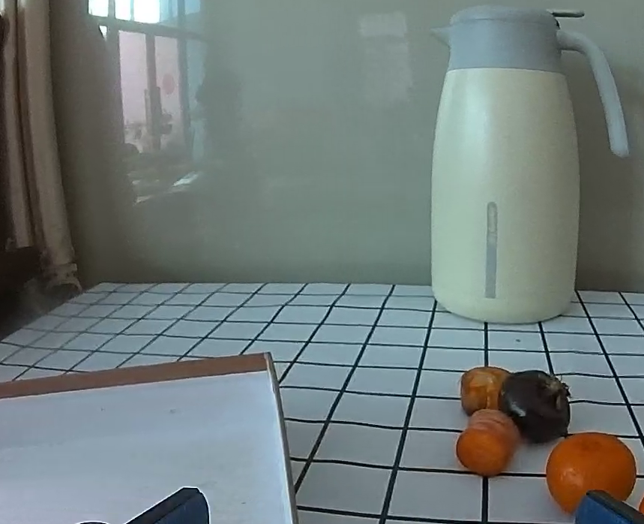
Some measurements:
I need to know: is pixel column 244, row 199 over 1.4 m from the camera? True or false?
False
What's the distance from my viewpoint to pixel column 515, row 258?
0.432 m
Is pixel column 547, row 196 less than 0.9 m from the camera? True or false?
True
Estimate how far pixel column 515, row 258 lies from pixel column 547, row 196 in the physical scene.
0.058 m
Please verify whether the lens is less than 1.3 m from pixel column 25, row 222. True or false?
True
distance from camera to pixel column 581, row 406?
0.314 m
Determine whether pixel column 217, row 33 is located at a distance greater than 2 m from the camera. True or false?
False
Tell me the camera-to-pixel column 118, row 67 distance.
0.647 m
